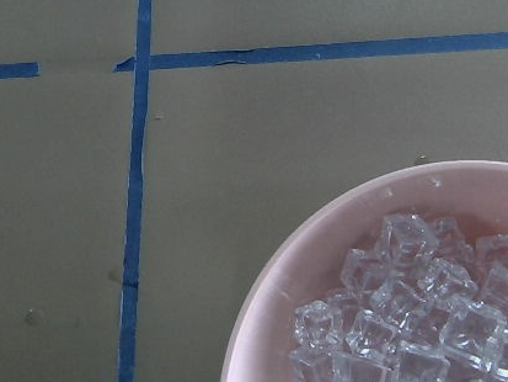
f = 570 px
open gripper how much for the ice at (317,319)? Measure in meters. 0.022 m
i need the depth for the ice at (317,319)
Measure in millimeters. 283 mm
